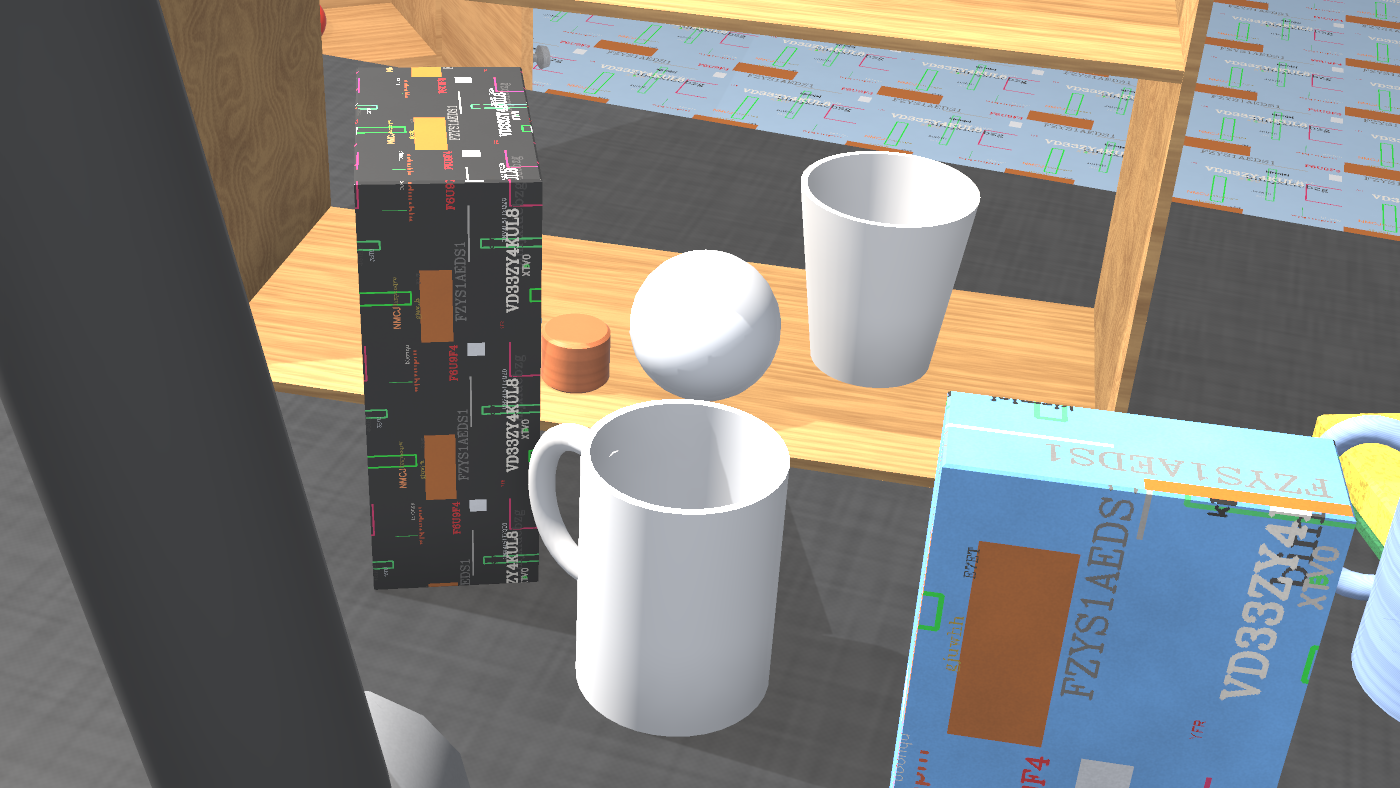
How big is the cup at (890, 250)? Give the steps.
True span ≈ 11.0 cm
Edges: (890, 152), (890, 387)
Span in the image = 387 - 152 = 235 px
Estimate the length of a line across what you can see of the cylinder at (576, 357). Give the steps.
True span ≈ 3.6 cm
Edges: (576, 314), (576, 393)
Span in the image = 393 - 314 = 79 px
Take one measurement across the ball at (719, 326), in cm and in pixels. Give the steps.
True span ≈ 6.5 cm
Edges: (630, 326), (780, 326)
Span in the image = 780 - 630 = 150 px
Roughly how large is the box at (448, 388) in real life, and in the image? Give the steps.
True span ≈ 19.6 cm
Edges: (448, 67), (448, 585)
Span in the image = 585 - 67 = 518 px
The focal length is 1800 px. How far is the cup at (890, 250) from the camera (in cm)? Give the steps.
Distance from the camera = focal length * true span / span in the image = 1800 * 11.0 / 235 = 84.3 cm
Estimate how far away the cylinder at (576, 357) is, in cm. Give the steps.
Distance from the camera = focal length * true span / span in the image = 1800 * 3.6 / 79 = 82.0 cm
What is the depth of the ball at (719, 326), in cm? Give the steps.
Distance from the camera = focal length * true span / span in the image = 1800 * 6.5 / 150 = 78.0 cm
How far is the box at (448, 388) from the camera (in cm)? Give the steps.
Distance from the camera = focal length * true span / span in the image = 1800 * 19.6 / 518 = 68.1 cm
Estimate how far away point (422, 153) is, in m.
0.618
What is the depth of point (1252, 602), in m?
0.461
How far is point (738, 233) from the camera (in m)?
0.962
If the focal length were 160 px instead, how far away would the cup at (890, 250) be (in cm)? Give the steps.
Distance from the camera = focal length * true span / span in the image = 160 * 11.0 / 235 = 7.5 cm
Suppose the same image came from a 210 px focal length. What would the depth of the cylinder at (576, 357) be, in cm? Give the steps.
Distance from the camera = focal length * true span / span in the image = 210 * 3.6 / 79 = 9.6 cm
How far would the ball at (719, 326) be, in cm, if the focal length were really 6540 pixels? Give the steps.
Distance from the camera = focal length * true span / span in the image = 6540 * 6.5 / 150 = 283.4 cm
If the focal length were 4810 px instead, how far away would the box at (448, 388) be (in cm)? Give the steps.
Distance from the camera = focal length * true span / span in the image = 4810 * 19.6 / 518 = 182.0 cm
